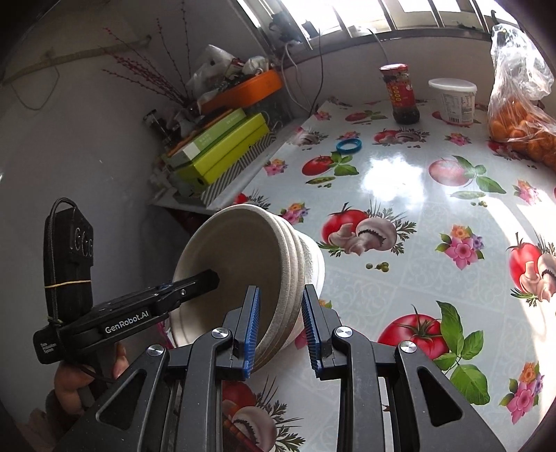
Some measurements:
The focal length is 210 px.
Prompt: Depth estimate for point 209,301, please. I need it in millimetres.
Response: around 176 millimetres

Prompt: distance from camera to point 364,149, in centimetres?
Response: around 36.1 centimetres

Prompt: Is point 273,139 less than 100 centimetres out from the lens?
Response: yes

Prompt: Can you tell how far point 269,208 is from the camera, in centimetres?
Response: around 37.4 centimetres

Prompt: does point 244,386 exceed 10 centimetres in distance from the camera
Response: yes

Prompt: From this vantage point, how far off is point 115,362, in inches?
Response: around 4.3 inches

